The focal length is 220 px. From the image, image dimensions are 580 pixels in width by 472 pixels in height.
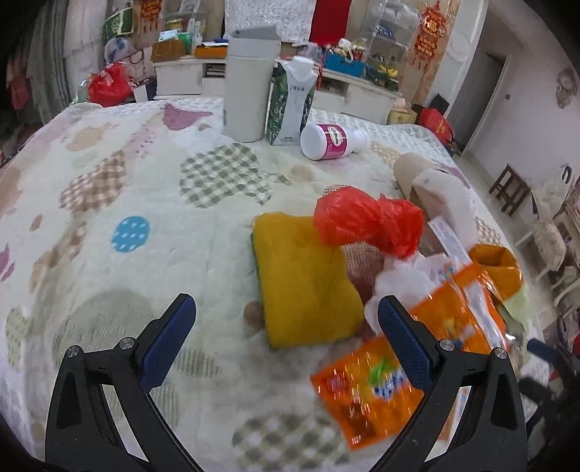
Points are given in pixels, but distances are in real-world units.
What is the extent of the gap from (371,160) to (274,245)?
0.26 meters

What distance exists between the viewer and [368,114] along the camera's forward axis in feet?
4.95

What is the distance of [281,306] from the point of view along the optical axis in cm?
12.9

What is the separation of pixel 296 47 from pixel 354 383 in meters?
1.95

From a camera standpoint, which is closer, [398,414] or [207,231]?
[398,414]

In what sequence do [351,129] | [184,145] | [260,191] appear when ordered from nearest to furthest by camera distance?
[260,191] → [184,145] → [351,129]

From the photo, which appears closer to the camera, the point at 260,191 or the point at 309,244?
the point at 309,244

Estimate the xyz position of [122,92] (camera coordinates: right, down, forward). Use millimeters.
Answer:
(-1341, -1181, 1144)

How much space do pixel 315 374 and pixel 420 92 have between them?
2376 millimetres

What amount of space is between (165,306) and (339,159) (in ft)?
0.94

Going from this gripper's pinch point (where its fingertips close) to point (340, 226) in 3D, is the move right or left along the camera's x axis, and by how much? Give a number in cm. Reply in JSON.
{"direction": "right", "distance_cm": 3.5}

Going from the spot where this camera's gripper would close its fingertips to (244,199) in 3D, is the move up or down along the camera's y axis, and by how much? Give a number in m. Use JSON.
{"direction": "up", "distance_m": 0.073}

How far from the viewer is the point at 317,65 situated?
1262 millimetres

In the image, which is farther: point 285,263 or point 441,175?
point 441,175

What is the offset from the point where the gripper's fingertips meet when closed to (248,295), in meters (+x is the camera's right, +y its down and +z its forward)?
(-0.029, 0.008, 0.029)

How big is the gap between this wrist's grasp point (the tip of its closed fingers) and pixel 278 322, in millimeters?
17

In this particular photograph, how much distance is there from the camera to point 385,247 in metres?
0.16

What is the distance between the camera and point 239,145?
0.27 metres

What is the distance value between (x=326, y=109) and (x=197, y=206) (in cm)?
166.0

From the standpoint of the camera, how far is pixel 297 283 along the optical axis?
13.9 centimetres

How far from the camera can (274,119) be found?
27.8cm

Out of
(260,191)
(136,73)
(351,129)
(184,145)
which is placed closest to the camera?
(260,191)

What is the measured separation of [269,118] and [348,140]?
0.378 ft

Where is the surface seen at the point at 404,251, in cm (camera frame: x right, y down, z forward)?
(9.3, 1.1, 16.1)

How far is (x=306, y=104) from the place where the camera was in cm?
26.6

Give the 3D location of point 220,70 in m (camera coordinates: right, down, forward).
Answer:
(-0.509, -1.263, 1.297)

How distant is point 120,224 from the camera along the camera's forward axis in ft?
0.56
